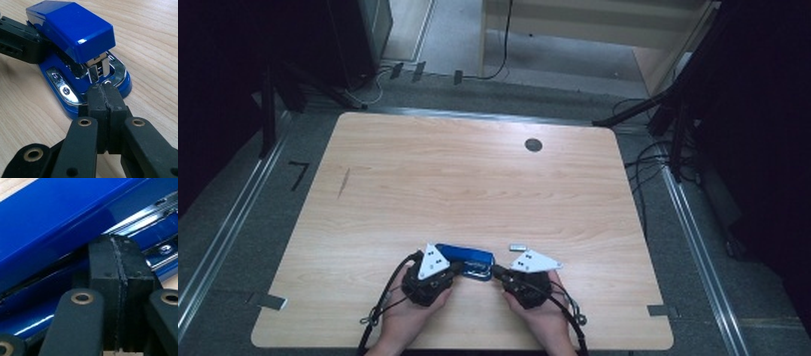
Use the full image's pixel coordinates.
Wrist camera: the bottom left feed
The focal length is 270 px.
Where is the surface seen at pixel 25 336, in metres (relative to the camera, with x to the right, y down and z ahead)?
(-0.022, 0.024, 0.092)

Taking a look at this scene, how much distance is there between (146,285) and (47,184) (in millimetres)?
48

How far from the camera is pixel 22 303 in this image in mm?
96

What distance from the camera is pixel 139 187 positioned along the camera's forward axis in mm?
87

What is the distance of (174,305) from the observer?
0.066 metres

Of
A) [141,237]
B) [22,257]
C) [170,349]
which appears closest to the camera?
[170,349]

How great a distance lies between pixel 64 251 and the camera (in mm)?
88

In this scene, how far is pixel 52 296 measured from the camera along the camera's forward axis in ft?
0.325

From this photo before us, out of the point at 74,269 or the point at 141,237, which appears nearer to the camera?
the point at 74,269

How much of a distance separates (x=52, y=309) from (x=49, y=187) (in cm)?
4.3

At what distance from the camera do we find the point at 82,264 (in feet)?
0.319

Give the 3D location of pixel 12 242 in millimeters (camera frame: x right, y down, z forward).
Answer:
(-24, -8, 83)

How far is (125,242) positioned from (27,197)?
37mm

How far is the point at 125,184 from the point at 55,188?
2.3cm

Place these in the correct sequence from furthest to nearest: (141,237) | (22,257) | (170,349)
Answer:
(141,237), (22,257), (170,349)

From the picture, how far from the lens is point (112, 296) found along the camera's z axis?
0.240 feet

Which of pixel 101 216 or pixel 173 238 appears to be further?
pixel 173 238

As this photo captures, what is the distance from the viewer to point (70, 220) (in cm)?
8.3

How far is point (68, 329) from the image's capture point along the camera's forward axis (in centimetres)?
5.7

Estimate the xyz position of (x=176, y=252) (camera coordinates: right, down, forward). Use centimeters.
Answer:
(3.8, -0.7, 11.8)

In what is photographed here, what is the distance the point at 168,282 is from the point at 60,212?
0.223ft

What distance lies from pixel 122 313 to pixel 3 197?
105 millimetres
